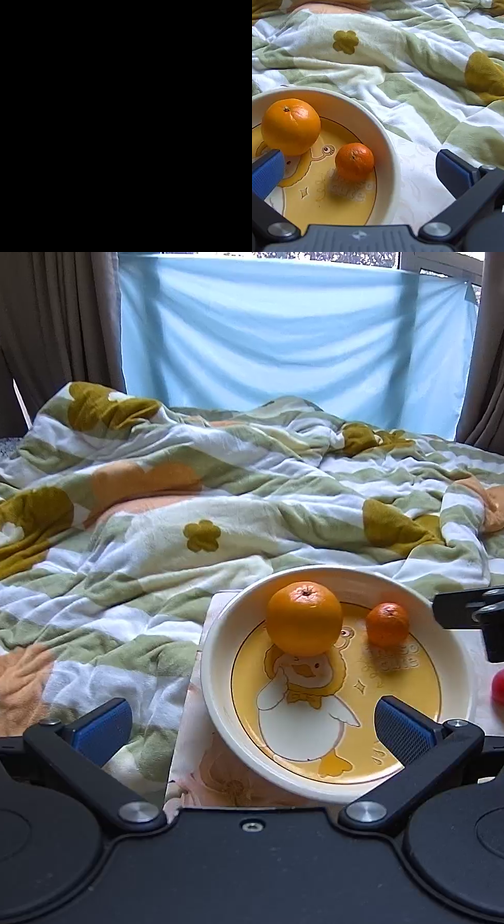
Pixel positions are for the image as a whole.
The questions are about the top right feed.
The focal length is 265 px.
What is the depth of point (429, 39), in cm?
63.1
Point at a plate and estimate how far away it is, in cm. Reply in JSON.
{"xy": [387, 156], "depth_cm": 23.3}
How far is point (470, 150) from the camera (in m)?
0.411
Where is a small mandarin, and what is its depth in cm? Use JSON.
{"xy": [355, 161], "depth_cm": 22.8}
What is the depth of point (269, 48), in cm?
66.3
